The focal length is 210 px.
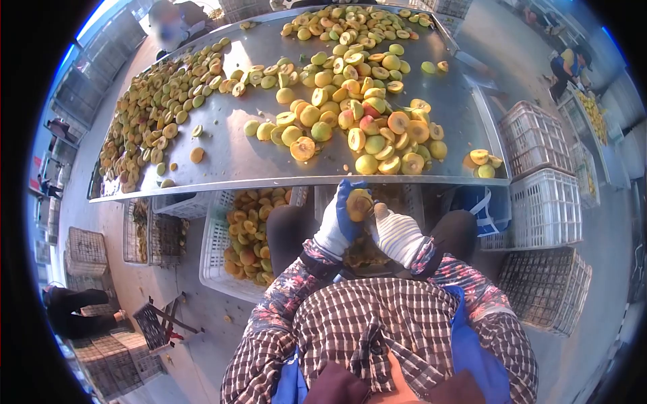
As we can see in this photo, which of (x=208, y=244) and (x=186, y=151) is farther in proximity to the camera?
(x=208, y=244)

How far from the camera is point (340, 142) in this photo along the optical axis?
0.580 metres

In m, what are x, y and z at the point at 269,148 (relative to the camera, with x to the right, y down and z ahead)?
(-0.222, -0.183, 0.578)

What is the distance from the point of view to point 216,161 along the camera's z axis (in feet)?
1.897

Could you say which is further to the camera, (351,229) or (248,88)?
(248,88)

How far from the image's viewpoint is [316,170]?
0.558 metres

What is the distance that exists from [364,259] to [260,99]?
70.0 centimetres

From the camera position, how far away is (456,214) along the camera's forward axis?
47.1 cm

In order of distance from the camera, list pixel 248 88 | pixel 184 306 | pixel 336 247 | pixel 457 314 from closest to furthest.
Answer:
1. pixel 457 314
2. pixel 336 247
3. pixel 248 88
4. pixel 184 306

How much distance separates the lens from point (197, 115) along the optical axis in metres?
0.633

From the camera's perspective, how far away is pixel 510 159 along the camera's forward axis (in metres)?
0.650

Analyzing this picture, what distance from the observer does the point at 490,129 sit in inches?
22.23

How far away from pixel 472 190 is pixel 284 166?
69.9 centimetres

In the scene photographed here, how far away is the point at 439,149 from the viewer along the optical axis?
1.816 ft

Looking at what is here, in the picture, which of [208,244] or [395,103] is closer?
[395,103]

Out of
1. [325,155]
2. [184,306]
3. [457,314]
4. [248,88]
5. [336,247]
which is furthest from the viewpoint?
[184,306]

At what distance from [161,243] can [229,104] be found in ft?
2.599

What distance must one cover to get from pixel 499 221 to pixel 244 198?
3.556ft

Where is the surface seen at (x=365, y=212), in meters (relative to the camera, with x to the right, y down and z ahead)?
(0.045, 0.008, 0.417)

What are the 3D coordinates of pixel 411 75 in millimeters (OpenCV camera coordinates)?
(266, -518, 651)

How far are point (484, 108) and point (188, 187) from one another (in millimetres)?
1080

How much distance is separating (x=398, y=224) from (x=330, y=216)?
0.129m

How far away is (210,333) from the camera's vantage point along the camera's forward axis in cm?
83.9
